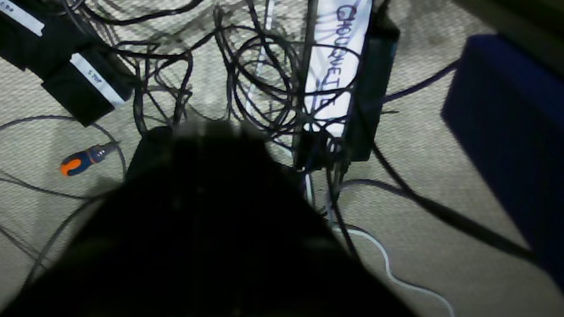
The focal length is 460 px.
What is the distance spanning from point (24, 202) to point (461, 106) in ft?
2.56

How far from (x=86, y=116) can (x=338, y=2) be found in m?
0.39

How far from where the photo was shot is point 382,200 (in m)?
0.88

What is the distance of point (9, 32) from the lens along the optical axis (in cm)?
59.1

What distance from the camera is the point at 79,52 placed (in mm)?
616

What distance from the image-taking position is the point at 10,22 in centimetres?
58.3

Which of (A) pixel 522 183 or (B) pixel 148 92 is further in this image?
(B) pixel 148 92

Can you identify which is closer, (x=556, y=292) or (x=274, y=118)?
(x=274, y=118)

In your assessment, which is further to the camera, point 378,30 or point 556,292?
point 556,292

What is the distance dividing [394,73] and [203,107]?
0.973 feet

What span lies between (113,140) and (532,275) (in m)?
0.88

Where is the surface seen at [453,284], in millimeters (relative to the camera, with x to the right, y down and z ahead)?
(357, 269, 1024)

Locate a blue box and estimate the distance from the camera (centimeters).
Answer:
[557,152], 15.8 centimeters

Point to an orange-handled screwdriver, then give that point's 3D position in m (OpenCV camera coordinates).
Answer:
(87, 160), at (-0.322, 0.003, 0.727)

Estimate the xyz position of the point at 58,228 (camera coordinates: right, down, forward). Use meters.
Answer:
(-0.418, 0.130, 0.806)

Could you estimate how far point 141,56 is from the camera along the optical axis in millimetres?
652

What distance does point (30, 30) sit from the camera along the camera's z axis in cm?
59.1

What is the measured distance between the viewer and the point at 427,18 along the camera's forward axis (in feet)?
2.28

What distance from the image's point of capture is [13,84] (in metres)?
0.65
